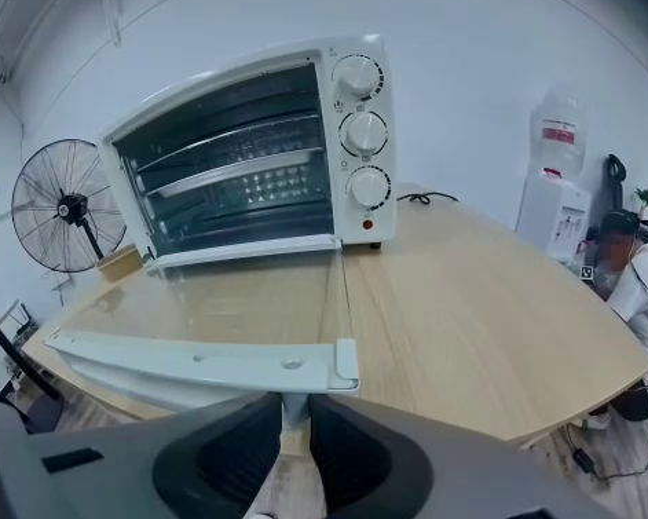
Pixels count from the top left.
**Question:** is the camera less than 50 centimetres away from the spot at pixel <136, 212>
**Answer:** Yes

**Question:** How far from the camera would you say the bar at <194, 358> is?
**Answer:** Around 10.0 centimetres

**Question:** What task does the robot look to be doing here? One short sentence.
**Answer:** It seems to be opening or closing the toaster oven door by its handle.

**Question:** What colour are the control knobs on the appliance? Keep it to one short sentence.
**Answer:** The knobs are white.

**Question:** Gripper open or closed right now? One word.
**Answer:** Open

